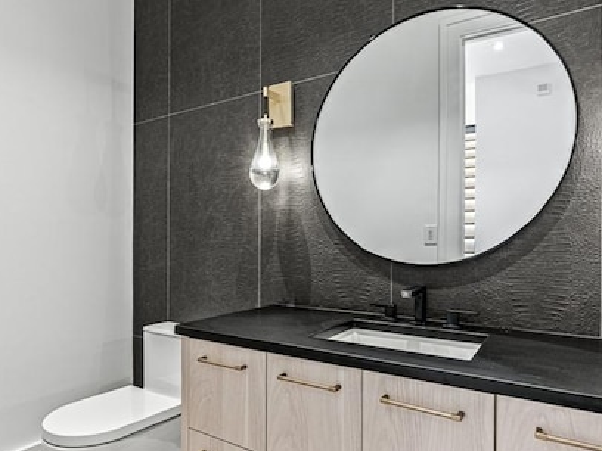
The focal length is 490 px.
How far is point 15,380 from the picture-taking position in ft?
6.70

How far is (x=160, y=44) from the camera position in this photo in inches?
98.1

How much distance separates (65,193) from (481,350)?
1.94m

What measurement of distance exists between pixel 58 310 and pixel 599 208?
7.18ft

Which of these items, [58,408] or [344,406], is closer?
[344,406]

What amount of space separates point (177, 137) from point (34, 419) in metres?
1.47

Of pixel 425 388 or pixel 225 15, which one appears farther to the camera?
pixel 225 15

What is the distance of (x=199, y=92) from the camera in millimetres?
2306

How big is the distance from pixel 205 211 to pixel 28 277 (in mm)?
845

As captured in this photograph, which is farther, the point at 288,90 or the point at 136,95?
the point at 136,95

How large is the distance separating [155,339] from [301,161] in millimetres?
1079

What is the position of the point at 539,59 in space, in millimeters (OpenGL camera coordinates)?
(698, 487, -1497)

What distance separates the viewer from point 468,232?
1594mm

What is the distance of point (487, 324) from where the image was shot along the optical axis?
1.56 m

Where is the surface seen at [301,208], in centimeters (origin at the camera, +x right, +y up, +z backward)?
(0, 7, -196)

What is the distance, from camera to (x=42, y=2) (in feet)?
7.19

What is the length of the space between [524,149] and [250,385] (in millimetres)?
1079

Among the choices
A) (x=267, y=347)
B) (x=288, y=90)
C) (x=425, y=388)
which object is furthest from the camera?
(x=288, y=90)

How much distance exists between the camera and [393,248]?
173 cm

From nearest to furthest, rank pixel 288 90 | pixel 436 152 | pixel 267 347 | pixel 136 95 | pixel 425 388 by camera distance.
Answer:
1. pixel 425 388
2. pixel 267 347
3. pixel 436 152
4. pixel 288 90
5. pixel 136 95

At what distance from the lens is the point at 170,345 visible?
2183 millimetres

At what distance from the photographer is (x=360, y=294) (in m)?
1.80

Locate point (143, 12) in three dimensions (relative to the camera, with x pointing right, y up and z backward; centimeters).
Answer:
(-84, 113, -257)
